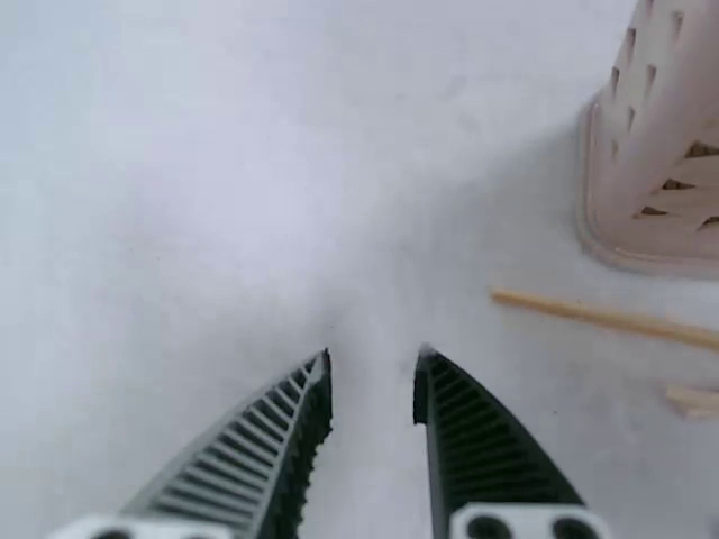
What's the camera depth reading for the surface at (66, 437) (meters)? Roughly is fine. Tell me briefly.
The surface at (66, 437) sits about 0.19 m away.
The surface at (309, 276) is how far from the camera (meters)? Roughly is fine. Tell me briefly.
Close to 0.18 m.
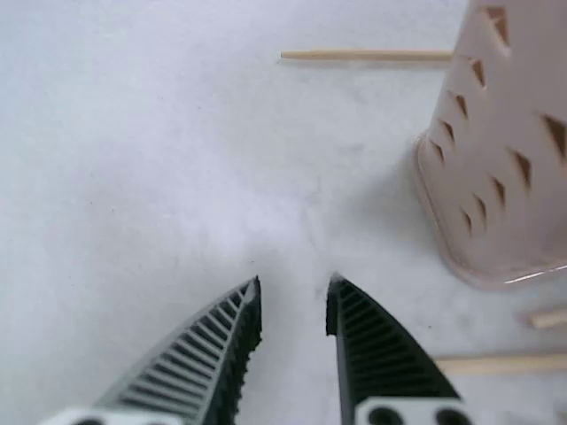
What's the camera depth reading for the surface at (389, 170) (meters)? Roughly is fine. Tell me briefly.
The surface at (389, 170) sits about 0.18 m away.
The surface at (407, 187) is how far from the camera (meters)? Roughly is fine. Tell me briefly.
Close to 0.18 m.
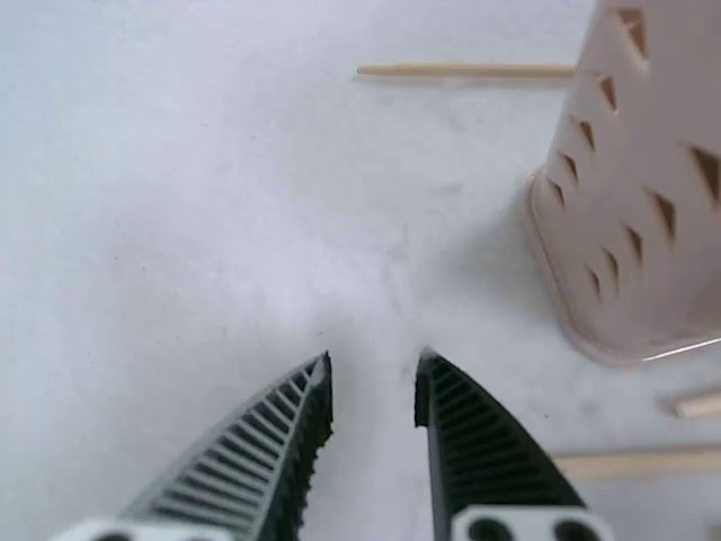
What's the camera depth reading for the surface at (190, 109) (meters)? Roughly is fine. Tell me briefly.
The surface at (190, 109) sits about 0.21 m away.
The surface at (70, 160) is how far from the camera (meters)? Roughly is fine. Tell me briefly.
Close to 0.21 m.
